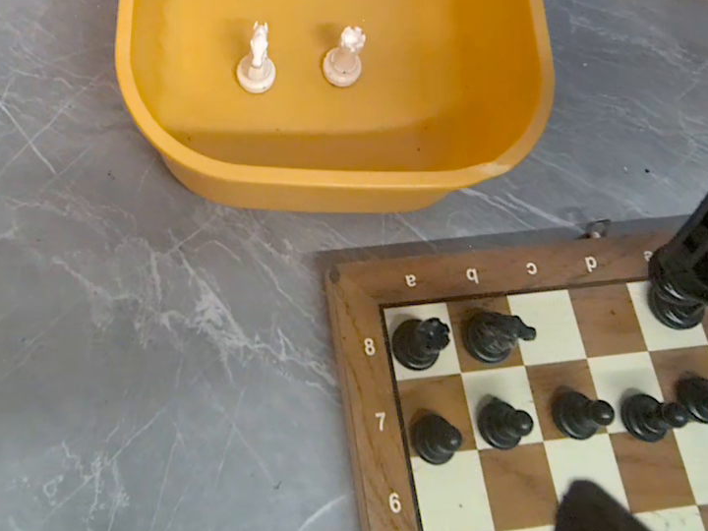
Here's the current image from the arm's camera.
From the look of it, the point at column 501, row 183 is 31.6 cm from the camera.
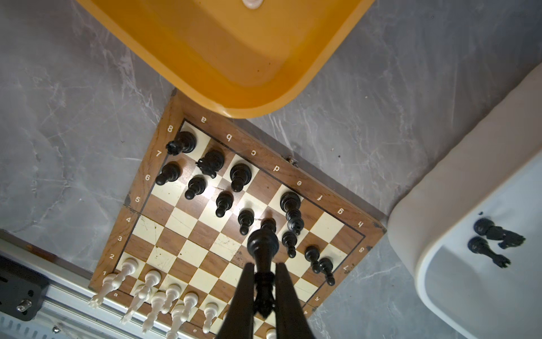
From the look of it, the point at column 222, row 221 is 19.2 cm from the camera.
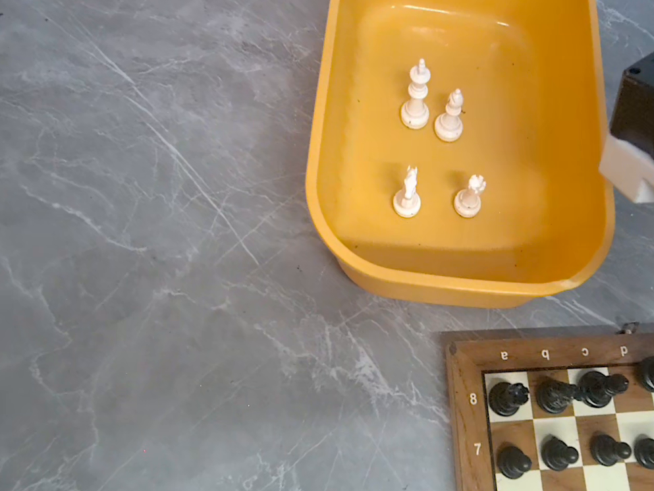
From the look of it, the point at column 499, row 460 is 21.8 cm from the camera.
